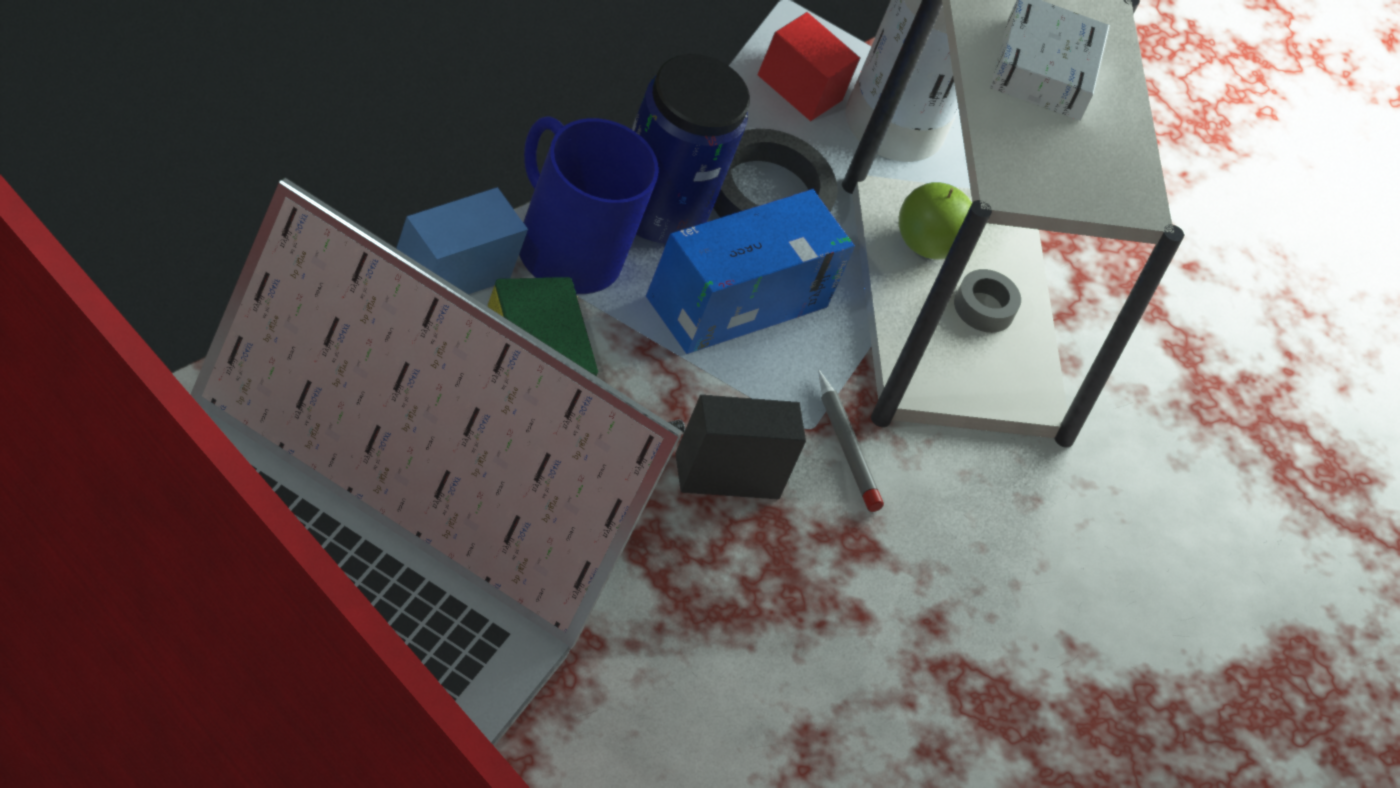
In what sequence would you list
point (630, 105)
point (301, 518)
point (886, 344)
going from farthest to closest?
point (630, 105) → point (886, 344) → point (301, 518)

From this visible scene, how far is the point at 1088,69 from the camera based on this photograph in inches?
130.08

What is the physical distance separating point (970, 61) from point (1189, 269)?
0.387 metres

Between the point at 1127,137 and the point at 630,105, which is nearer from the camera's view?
the point at 1127,137

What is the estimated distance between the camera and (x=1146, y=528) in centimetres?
341.9

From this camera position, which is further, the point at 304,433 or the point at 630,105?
the point at 630,105

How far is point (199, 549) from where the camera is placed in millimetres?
2711

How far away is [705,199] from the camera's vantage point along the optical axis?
3437 millimetres

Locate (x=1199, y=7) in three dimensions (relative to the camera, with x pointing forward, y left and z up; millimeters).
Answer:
(3823, -443, 343)

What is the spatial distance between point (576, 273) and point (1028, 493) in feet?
1.305

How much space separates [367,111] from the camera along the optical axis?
4.561m

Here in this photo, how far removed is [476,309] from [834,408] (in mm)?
411

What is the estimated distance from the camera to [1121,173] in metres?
3.288

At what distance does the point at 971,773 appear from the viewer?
126.77 inches

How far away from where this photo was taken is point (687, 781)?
3.146 m

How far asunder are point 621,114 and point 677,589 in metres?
1.474

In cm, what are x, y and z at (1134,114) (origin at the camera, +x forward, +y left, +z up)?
(333.3, -33.6, 21.6)
